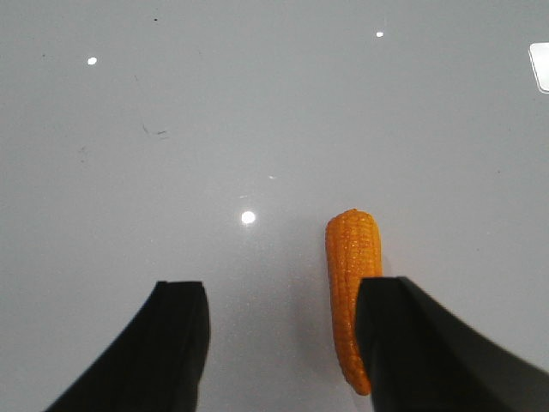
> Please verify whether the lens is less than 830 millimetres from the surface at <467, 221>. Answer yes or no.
Yes
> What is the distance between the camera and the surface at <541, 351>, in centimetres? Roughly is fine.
31
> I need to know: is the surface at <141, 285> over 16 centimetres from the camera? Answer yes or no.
Yes
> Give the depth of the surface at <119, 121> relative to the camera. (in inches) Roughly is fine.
20
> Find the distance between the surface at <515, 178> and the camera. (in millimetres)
388
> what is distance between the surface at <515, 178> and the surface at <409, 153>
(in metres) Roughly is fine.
0.09
